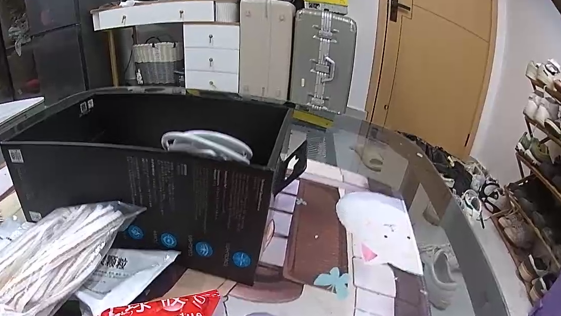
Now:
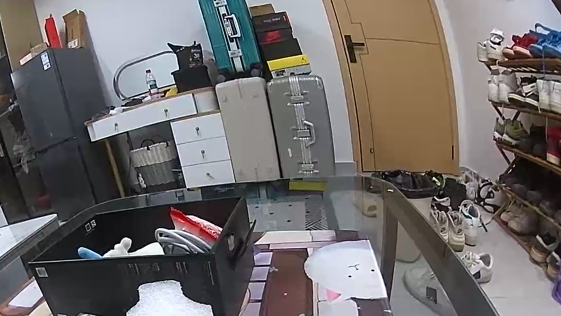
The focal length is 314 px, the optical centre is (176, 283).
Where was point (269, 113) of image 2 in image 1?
[292, 39]
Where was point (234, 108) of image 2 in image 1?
[255, 25]
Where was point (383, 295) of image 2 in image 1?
[419, 271]
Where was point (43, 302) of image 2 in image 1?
[12, 194]
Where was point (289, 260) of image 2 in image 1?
[319, 196]
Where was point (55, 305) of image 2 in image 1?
[28, 198]
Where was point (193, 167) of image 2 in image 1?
[197, 73]
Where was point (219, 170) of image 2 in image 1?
[223, 81]
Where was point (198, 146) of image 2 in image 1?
[208, 53]
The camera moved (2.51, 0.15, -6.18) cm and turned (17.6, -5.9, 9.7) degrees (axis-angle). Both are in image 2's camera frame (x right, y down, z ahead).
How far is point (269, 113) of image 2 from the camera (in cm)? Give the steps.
In image 1: (292, 39)
Lens distortion: too large to triangulate
Depth by eye ≈ 161.9 cm
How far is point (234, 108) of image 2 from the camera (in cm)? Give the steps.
In image 1: (255, 25)
Lens distortion: too large to triangulate
Depth by eye ≈ 166.1 cm
